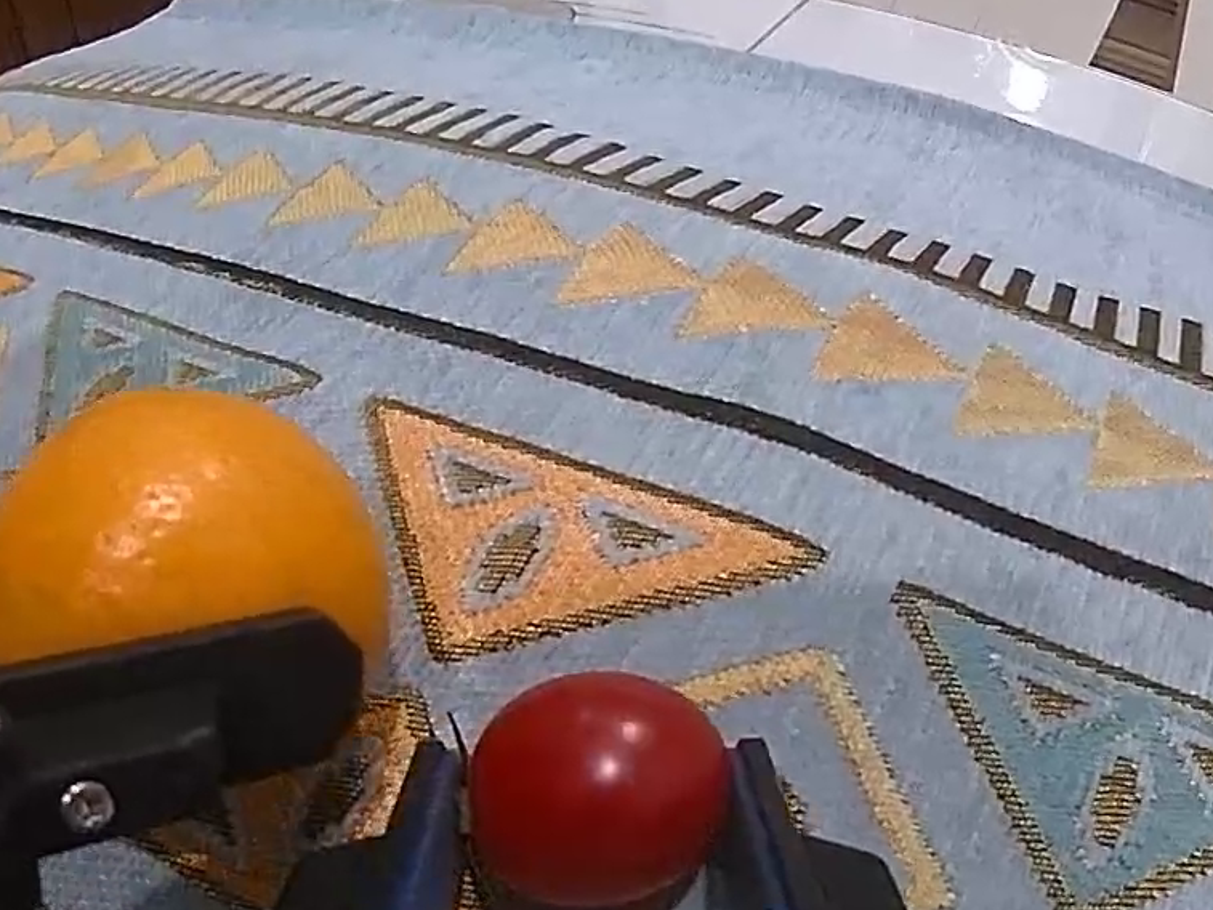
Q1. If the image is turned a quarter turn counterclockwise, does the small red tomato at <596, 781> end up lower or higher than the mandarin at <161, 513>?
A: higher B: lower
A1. A

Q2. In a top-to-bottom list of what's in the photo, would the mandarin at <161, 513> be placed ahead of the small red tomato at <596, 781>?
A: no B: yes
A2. B

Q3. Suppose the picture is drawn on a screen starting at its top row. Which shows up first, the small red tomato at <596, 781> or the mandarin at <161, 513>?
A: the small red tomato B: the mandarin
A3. B

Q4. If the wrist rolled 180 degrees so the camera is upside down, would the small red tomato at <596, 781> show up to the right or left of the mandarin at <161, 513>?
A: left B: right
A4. A

